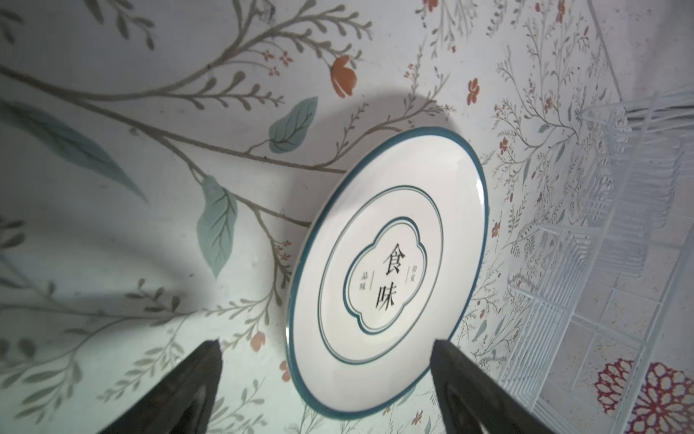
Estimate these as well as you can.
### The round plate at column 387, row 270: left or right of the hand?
Right.

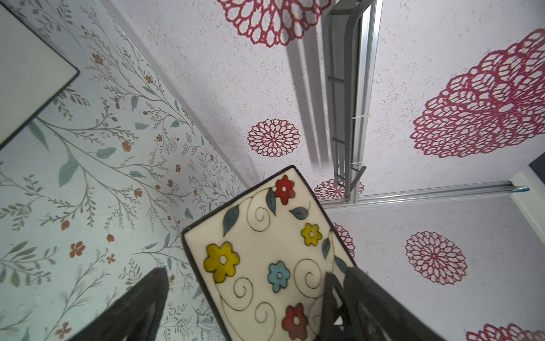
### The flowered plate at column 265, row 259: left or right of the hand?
Right.

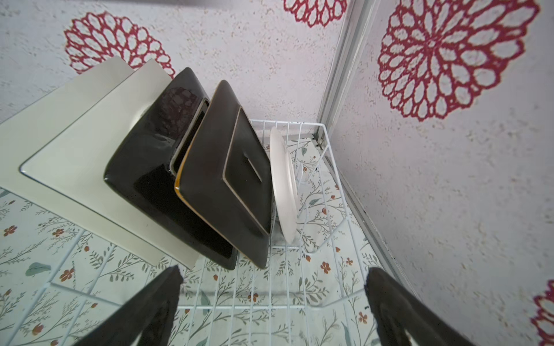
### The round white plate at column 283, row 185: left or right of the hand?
Right.

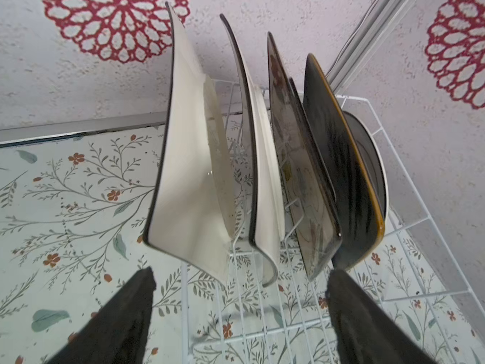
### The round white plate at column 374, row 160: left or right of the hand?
Right.

